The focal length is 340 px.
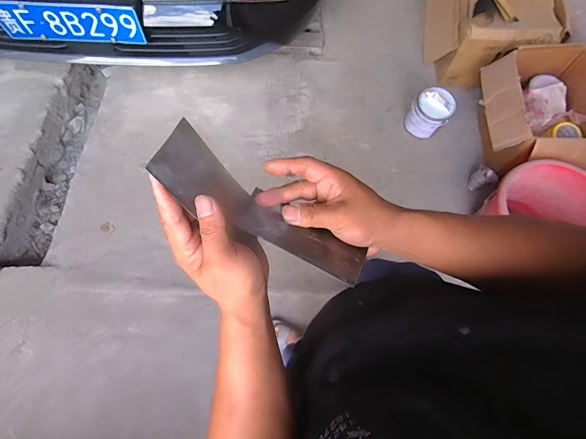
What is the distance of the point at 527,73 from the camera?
1521 mm

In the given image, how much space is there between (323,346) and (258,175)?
47.77 inches

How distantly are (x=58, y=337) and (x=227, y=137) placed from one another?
1.03m

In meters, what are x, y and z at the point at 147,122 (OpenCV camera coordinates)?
(-0.661, -0.442, 1.526)

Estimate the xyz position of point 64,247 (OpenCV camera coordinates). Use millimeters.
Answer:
(-911, 112, 1318)

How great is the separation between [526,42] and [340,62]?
776 mm

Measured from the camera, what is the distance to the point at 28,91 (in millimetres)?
1569

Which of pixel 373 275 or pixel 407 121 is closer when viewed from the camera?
pixel 373 275

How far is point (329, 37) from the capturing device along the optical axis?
1.84 meters

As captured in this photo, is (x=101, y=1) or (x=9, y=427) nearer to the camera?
(x=101, y=1)

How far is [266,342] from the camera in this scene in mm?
326

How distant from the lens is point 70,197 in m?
1.39

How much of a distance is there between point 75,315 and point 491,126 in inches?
70.14

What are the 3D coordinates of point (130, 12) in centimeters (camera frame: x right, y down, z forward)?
(-49.6, -63.1, 101.9)

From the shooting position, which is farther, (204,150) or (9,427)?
(9,427)

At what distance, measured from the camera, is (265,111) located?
63.26 inches

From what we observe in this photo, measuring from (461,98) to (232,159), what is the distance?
116.8cm

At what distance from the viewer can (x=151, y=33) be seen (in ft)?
3.72

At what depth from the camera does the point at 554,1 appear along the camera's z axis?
156.4 centimetres

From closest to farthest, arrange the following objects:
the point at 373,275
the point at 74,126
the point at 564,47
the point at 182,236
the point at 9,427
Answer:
the point at 182,236 < the point at 373,275 < the point at 9,427 < the point at 564,47 < the point at 74,126

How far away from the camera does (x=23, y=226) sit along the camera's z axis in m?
1.47

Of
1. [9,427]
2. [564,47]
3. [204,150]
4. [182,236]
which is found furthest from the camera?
[564,47]

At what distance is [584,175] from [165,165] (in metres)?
1.46
